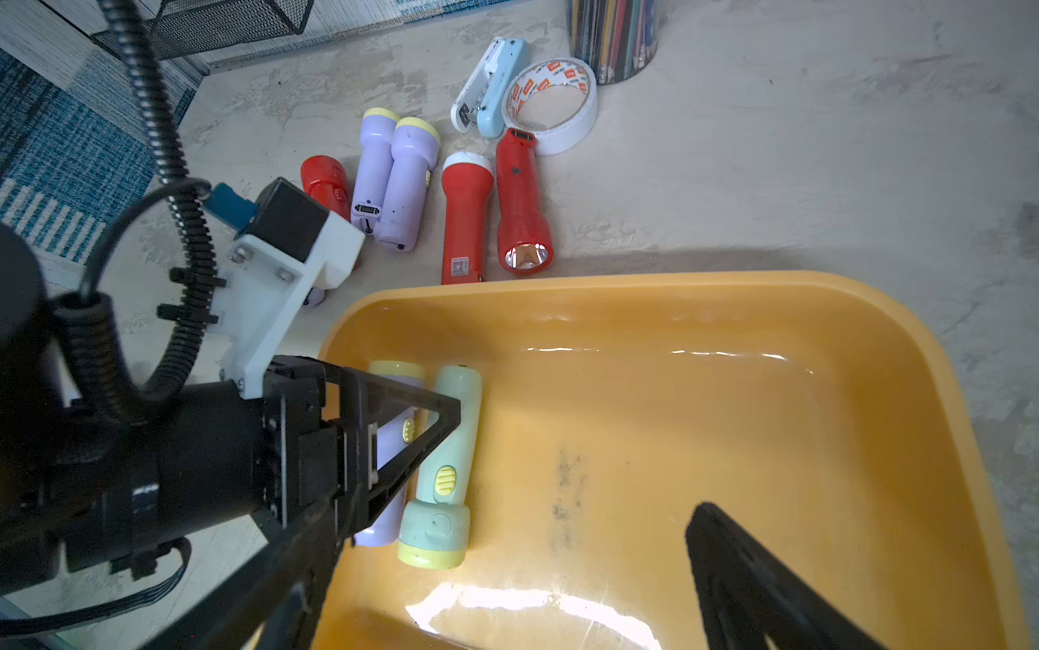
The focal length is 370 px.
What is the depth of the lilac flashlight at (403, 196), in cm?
35.3
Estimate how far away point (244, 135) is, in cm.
53.2
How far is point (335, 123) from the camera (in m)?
0.474
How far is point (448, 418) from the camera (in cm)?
21.7
